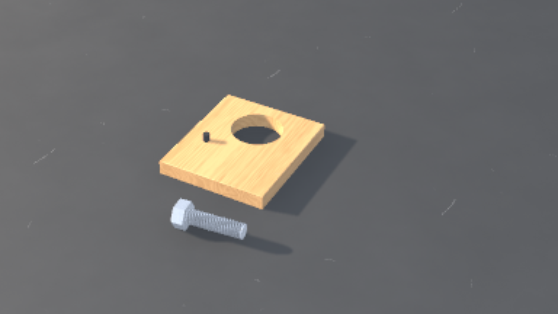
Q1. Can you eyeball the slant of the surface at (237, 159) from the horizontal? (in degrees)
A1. 0°

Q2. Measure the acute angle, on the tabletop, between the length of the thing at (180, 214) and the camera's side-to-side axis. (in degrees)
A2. 21°

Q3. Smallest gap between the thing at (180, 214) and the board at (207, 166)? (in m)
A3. 0.032 m

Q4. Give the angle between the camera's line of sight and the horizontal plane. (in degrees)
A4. 37°

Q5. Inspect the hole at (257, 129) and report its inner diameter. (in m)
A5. 0.042 m

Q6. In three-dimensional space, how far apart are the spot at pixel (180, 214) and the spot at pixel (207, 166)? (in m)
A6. 0.063 m

